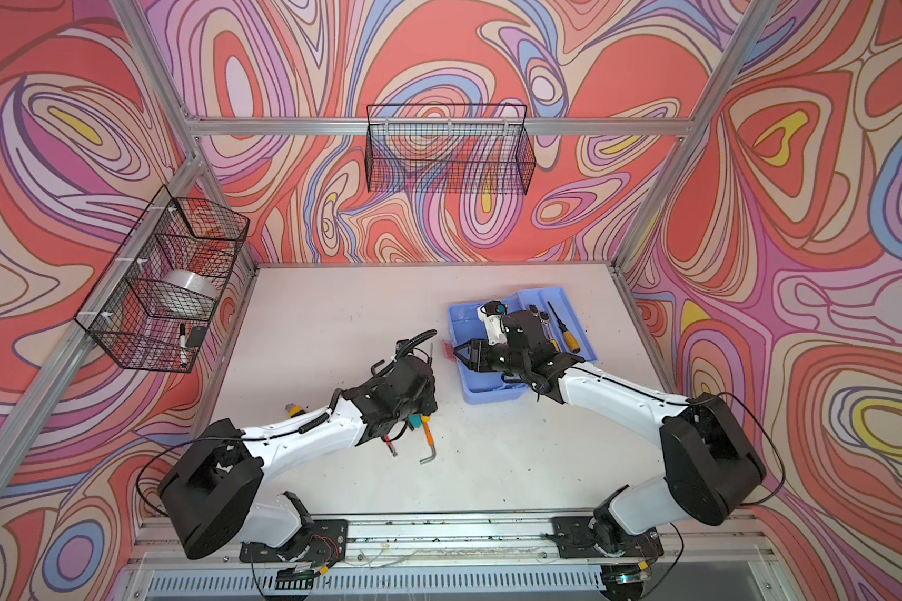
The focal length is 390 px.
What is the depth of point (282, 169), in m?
1.023
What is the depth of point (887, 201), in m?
0.555
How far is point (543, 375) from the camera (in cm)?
65.1
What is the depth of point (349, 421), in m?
0.564
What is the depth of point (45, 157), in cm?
57.9
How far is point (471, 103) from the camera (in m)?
0.913
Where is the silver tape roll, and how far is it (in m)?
(189, 279), 0.755 m
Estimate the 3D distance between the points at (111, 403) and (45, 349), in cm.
16.6
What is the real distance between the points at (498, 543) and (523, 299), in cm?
55.0
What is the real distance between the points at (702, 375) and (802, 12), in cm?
72.6
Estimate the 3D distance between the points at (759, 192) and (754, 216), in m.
0.045
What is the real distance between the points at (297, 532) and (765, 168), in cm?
109.0
